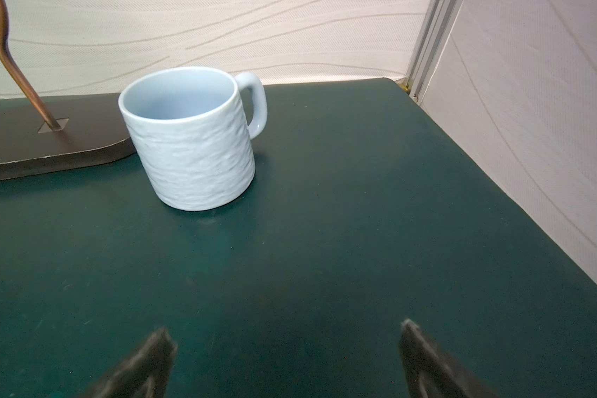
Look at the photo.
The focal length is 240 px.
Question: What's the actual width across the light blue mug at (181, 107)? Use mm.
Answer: That'd be about 130mm.

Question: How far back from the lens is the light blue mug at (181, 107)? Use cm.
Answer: Close to 22.8cm.

